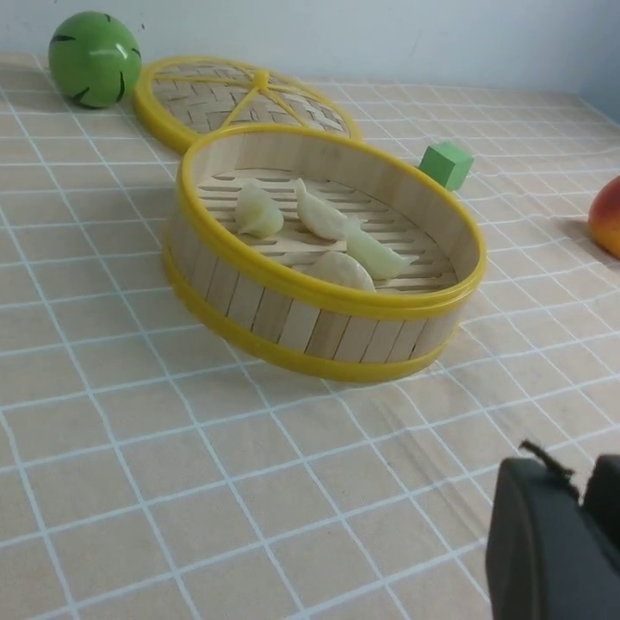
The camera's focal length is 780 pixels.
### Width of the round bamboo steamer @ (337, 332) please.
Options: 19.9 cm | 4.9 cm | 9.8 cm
19.9 cm

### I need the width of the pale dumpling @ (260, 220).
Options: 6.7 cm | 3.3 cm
3.3 cm

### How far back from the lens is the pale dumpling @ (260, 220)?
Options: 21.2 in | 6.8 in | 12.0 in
21.2 in

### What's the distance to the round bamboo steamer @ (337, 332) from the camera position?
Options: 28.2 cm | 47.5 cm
47.5 cm

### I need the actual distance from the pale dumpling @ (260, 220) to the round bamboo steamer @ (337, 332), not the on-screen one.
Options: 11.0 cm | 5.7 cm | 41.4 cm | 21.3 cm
11.0 cm

